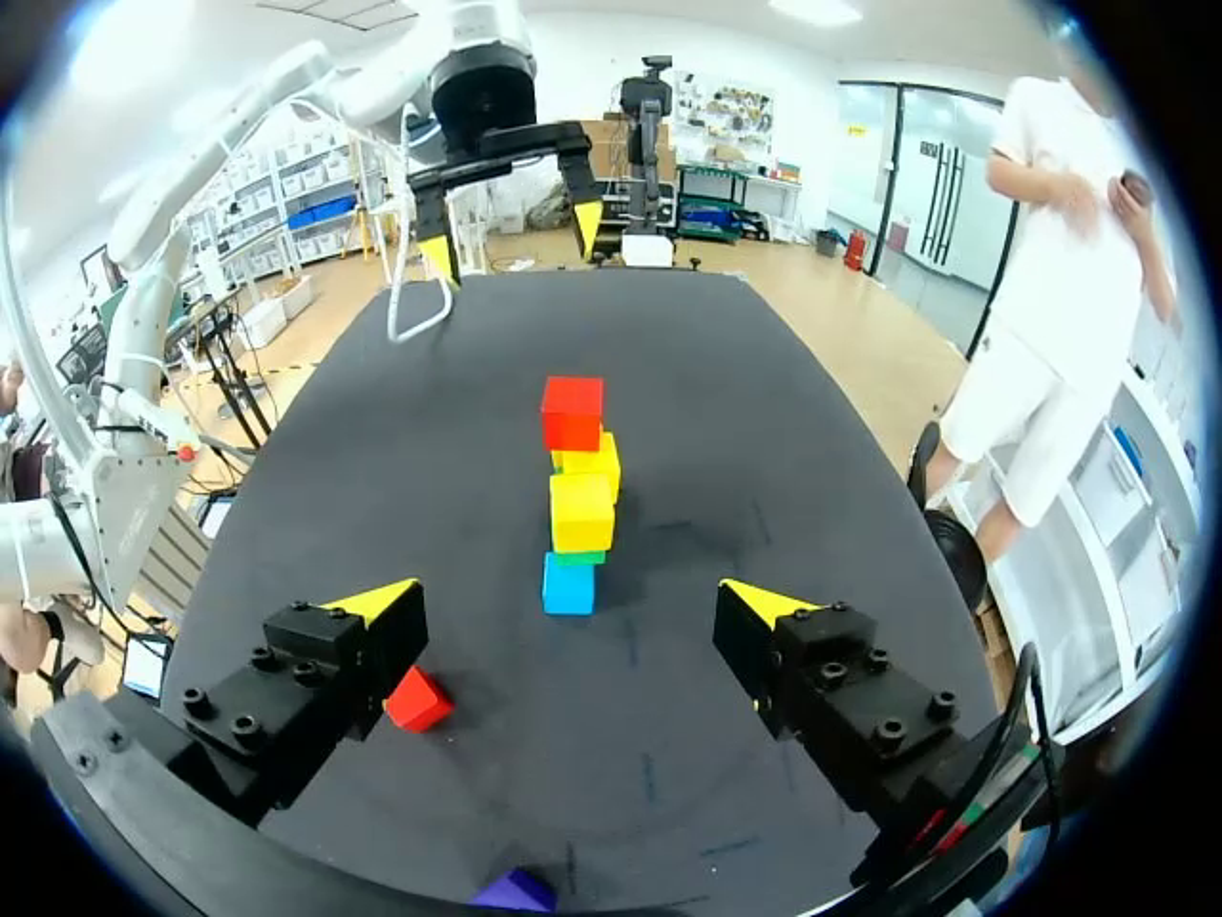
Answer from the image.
The red cube at (569, 409) doesn't move. Which direction in the frame, up or down, does the end blue cube at (566, 583) have to travel to reach it?
Up

From this view, does the yellow cube at (583, 511) appear narrower than 2 centimeters?
No

Is the red cube at (569, 409) small enough across to fit between gripper fingers set to 1.3 centimeters?
No

